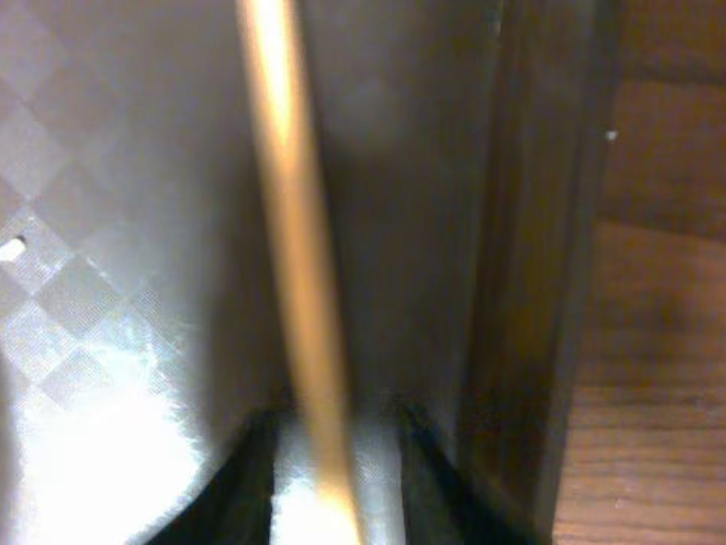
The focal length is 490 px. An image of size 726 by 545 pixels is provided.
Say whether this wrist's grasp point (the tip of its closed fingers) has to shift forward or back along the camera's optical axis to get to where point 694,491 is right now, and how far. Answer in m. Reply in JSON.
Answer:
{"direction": "forward", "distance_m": 0.019}

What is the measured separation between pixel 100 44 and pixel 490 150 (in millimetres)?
74

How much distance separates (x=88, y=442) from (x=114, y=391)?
1.3cm

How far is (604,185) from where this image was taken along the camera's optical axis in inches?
3.95

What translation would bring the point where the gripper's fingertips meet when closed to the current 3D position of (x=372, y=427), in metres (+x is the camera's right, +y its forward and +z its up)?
(0.009, 0.006, 0.003)

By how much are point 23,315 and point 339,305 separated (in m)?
0.06

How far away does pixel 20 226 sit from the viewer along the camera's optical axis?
87mm

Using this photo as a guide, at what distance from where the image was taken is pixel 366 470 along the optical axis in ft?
0.33

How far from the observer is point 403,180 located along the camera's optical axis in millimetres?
94

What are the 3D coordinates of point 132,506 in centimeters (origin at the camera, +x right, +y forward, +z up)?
(-4.8, 9.8, -4.9)

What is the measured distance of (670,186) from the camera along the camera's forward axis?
0.10m

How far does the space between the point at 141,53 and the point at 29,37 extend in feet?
0.07

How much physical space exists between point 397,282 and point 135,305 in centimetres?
5.1

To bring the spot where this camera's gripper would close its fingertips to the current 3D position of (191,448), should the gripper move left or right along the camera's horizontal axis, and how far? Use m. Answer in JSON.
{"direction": "left", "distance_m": 0.028}

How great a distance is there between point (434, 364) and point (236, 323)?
0.132ft

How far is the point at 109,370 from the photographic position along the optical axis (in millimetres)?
93

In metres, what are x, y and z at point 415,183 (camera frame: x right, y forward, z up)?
(0.010, 0.094, 0.017)

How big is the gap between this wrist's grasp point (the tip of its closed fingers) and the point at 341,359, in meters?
0.02

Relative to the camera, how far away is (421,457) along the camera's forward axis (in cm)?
7.5

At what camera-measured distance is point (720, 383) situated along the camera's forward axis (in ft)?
0.36

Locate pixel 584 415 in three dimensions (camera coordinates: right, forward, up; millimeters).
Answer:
(47, 108, -31)

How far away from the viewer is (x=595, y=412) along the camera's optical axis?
108mm
